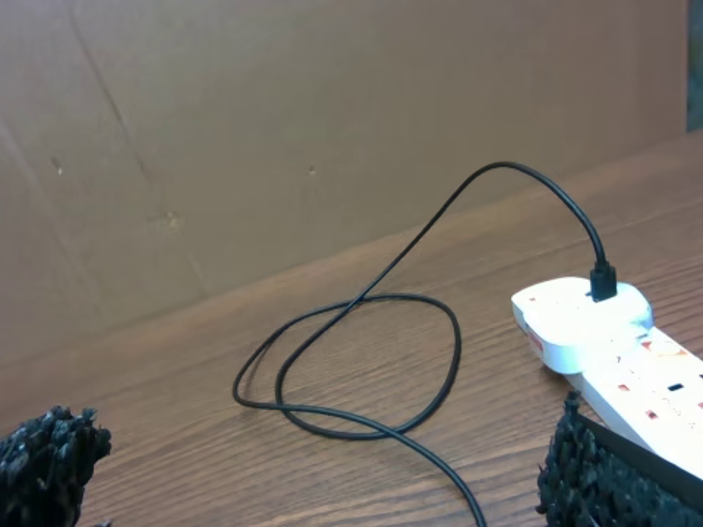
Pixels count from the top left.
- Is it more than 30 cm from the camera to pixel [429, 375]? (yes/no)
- Yes
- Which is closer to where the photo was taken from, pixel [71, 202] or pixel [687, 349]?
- Pixel [687, 349]
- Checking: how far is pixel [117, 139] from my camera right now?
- 55.8 cm
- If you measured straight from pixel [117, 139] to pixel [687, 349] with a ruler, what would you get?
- 59.4 cm
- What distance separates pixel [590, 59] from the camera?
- 58.7 cm
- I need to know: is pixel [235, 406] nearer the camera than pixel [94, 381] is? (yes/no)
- Yes
